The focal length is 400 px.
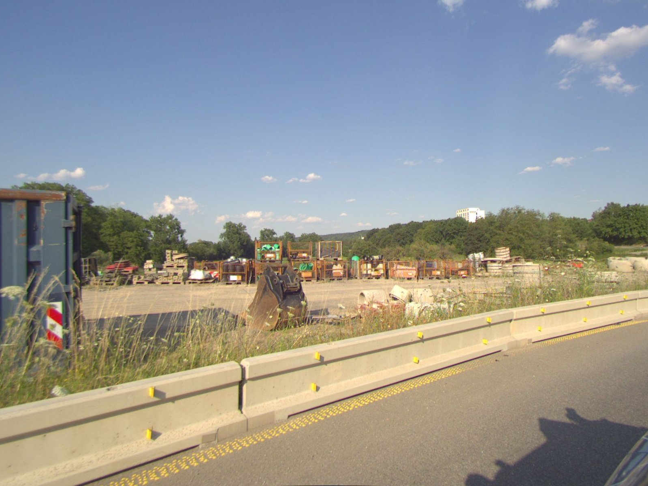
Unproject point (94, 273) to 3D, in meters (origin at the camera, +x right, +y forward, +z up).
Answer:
(-10.87, 19.32, -1.40)

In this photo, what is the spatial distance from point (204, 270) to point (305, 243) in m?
5.27

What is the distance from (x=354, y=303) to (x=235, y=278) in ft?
29.1

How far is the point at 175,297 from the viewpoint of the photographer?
13.2 m

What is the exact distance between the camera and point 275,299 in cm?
776

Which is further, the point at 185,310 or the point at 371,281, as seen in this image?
the point at 371,281

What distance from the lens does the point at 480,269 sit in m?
22.9

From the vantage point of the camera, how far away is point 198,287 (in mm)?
16705

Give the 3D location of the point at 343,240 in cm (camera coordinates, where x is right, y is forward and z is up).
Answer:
(102, 2126, 13)

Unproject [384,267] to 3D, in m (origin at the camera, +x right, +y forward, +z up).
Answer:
(3.10, 20.63, -1.19)

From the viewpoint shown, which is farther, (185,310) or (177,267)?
(177,267)

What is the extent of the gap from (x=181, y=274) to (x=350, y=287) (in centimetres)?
830

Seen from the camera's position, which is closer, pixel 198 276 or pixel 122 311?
pixel 122 311

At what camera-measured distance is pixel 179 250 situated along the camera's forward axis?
810 inches

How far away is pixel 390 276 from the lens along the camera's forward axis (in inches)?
844

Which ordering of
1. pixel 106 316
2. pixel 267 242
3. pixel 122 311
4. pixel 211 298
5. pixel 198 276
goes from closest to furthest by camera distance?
pixel 106 316 < pixel 122 311 < pixel 211 298 < pixel 198 276 < pixel 267 242

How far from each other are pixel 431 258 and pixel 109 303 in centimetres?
1700

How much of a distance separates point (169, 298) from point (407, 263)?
12.7 m

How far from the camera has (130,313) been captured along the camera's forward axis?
10027 mm

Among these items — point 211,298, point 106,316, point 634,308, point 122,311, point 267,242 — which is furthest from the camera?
point 267,242

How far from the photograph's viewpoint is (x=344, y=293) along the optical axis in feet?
46.4

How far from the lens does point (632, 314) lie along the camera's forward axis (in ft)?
23.9

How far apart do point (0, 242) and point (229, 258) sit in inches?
609
